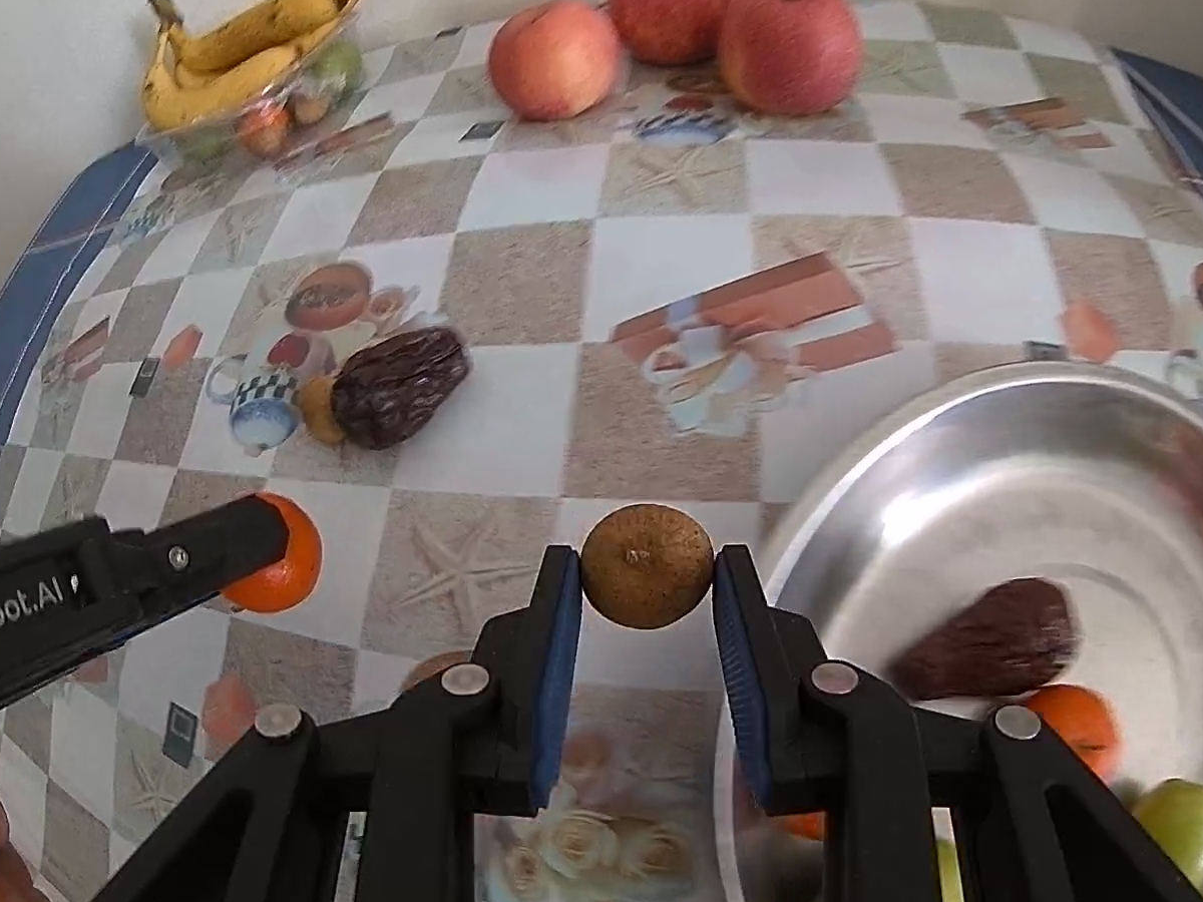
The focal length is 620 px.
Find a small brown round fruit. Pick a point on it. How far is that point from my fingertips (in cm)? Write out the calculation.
Where the fingertips would meet: at (645, 575), depth ≈ 12.9 cm
Small brown round fruit: at (646, 565), depth ≈ 11.5 cm
Forward = object depth - fingertip depth = 11.5 - 12.9 = -1.4 cm
Right of the fingertips ≈ 0.0 cm
Down from the fingertips ≈ -0.6 cm
Distance = √(forward² + right² + down²) = √((-1.4)² + 0.0² + (-0.6)²) = 1.5 cm
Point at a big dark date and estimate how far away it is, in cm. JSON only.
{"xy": [398, 387], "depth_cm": 20.2}
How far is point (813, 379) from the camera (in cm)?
20.7
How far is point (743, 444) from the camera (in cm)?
20.1
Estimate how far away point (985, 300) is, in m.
0.21
